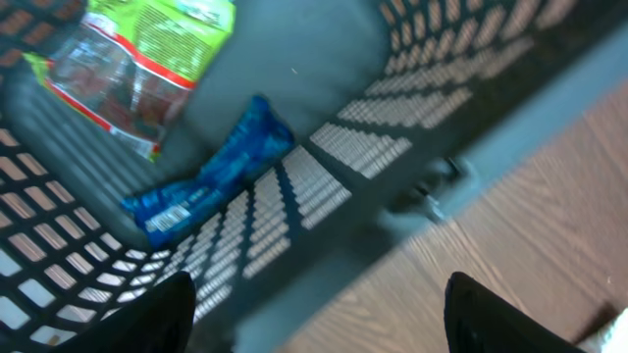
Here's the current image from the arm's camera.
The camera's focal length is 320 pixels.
**I want a half-size crop that excludes the blue packet @ (180, 205). Which half do I discard, right or left?**
Left

**Between the blue packet @ (180, 205) and the image centre, which has the larger pixel x-coordinate, the centre or the object?**
The centre

**Sorting the blue packet @ (180, 205) and the green packet @ (123, 72) by pixel row counted from the top, largest first, which ends up first in the list: the blue packet @ (180, 205) or the green packet @ (123, 72)?**
The blue packet

**When laying out callouts, which side of the green packet @ (123, 72), right or left, is farther from the gripper?**
Left

